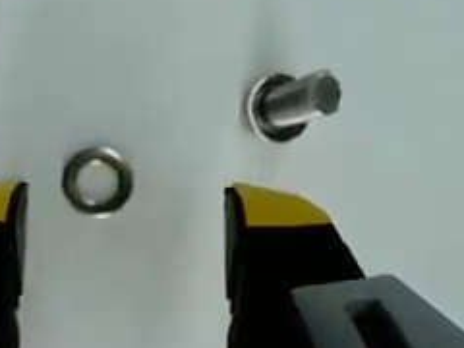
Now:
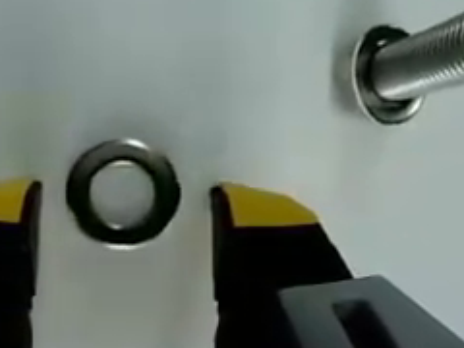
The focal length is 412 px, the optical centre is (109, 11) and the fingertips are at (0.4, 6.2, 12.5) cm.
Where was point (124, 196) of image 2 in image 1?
[97, 182]
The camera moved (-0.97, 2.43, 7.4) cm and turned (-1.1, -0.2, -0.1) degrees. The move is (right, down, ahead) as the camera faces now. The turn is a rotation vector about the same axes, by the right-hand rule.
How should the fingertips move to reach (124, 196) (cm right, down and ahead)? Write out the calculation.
Same point in image 1: (97, 182)
Lens distortion: too large to triangulate
Depth ≈ 11.9 cm
Right of the camera ≈ 0.5 cm
Down from the camera ≈ 5.8 cm
Offset = (right, down, depth) - fingertips = (0.5, 5.8, 11.9) - (0.4, 6.2, 12.5) = (0.1, -0.4, -0.6) cm
If I closed now, would that point be between the fingertips? yes
